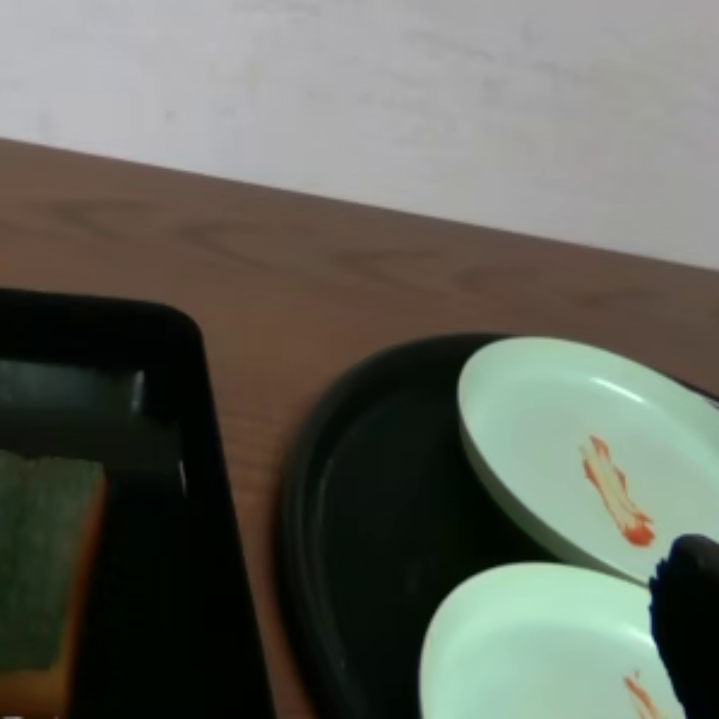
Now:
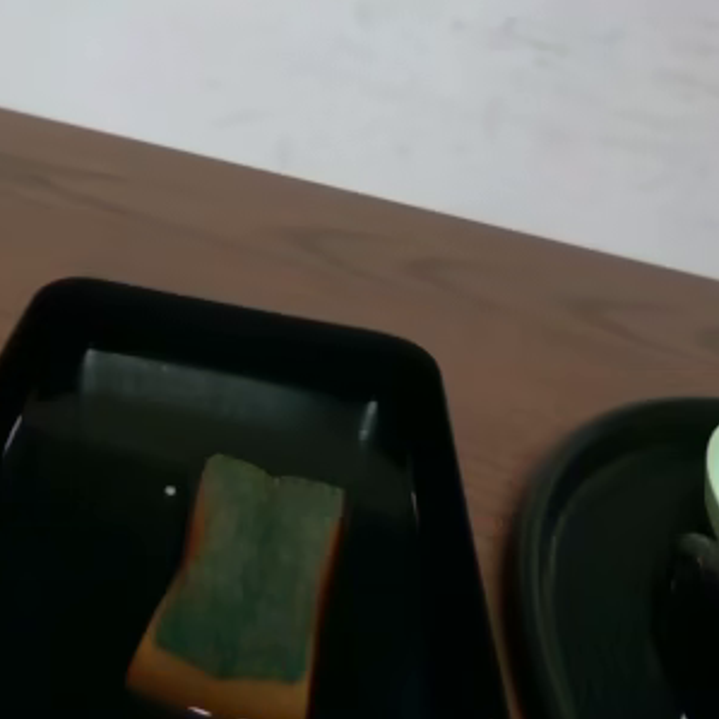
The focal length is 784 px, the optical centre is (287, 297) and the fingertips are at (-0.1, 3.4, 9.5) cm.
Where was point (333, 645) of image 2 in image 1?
[99, 622]
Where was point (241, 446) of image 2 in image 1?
out of view
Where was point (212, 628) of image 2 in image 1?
out of view
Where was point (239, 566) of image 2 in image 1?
out of view
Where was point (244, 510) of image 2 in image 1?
out of view
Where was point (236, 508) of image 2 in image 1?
out of view
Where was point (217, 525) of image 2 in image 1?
out of view
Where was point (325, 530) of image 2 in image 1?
[83, 507]
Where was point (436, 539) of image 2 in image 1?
[201, 501]
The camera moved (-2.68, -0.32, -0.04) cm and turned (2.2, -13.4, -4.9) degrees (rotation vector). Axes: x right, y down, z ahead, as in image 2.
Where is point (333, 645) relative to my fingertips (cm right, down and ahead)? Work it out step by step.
In image 1: (99, 622)
Lens distortion: small
Corrected for the turn = (99, 622) rotated by (-2.2, 13.4, 4.9) degrees = (256, 638)
Disparity in x = 256 − 333 = -77 px
Pixels from centre = 256 − 287 = -31 px
Depth = (focal length × move right − pixels from centre × move ahead) / disparity = (784 × (-2.68) − (-31) × (-0.04)) / (-77) = (-2101.12 − 1.24) / (-77) = -2102.36 / (-77) = 27.3 cm
Right of the camera = (x − centre x) × depth / focal length = (333 − 287) × 27.3 / 784 = 1.6 cm
Down from the camera = (y − centre y) × depth / focal length = (645 − 297) × 27.3 / 784 = 12.1 cm
Offset = (right, down, depth) − fingertips = (1.6, 12.1, 27.3) − (-0.1, 3.4, 9.5) = (1.7, 8.7, 17.8) cm
If I closed now, would that point be between the fingertips? no
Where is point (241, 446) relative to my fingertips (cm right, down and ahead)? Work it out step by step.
In image 1: out of view, so can't triangulate
Estimated depth ≈ 34.7 cm
Right of the camera = (x − centre x) × depth / focal length = (241 − 287) × 34.7 / 784 = -2.0 cm
Down from the camera = (y − centre y) × depth / focal length = (446 − 297) × 34.7 / 784 = 6.6 cm
Offset = (right, down, depth) − fingertips = (-2.0, 6.6, 34.7) − (-0.1, 3.4, 9.5) = (-1.9, 3.2, 25.2) cm
If I closed now, would that point be between the fingertips? no
